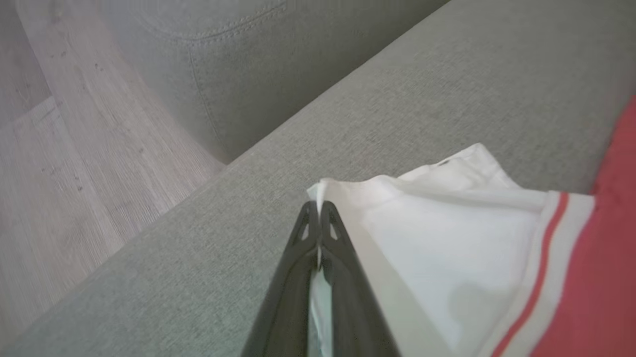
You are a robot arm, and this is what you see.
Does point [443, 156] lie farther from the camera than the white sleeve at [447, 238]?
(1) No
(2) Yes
(2)
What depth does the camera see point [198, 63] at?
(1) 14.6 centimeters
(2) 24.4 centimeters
(2)
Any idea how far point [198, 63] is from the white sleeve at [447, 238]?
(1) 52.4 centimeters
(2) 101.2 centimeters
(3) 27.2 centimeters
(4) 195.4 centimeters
(3)
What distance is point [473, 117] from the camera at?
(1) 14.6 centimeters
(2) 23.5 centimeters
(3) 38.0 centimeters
(1)
